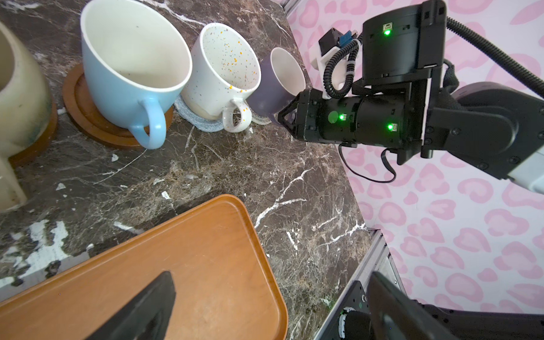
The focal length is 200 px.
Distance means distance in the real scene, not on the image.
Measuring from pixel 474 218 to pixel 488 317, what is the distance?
0.33 m

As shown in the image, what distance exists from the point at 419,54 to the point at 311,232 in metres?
0.33

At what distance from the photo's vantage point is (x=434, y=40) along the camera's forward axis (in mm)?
174

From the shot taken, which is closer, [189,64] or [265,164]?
[189,64]

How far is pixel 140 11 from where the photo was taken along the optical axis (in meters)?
0.18

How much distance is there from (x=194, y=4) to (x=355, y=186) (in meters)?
0.61

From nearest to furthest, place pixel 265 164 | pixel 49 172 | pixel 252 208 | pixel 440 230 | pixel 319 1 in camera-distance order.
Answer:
pixel 49 172 → pixel 252 208 → pixel 265 164 → pixel 440 230 → pixel 319 1

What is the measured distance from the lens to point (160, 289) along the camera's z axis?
3.18 inches

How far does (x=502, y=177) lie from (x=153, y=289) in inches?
10.05

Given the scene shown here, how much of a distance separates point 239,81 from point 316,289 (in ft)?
1.23

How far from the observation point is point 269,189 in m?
0.38

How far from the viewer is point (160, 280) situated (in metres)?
0.08

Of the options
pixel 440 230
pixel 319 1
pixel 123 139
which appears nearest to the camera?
pixel 123 139

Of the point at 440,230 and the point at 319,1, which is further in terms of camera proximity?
the point at 319,1

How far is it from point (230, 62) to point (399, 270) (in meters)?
0.71

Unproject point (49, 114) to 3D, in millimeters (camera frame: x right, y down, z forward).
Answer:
(-183, -42, 162)

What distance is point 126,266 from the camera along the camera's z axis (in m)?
0.21

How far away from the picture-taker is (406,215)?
0.59 m

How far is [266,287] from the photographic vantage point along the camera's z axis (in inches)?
12.37

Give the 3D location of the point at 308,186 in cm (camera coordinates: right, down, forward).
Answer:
(8.0, 3.5, 45.6)

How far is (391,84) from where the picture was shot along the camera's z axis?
20.2cm

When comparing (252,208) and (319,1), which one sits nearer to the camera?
(252,208)

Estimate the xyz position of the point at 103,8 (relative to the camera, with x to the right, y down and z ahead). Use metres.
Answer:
(-0.137, -0.123, 0.161)
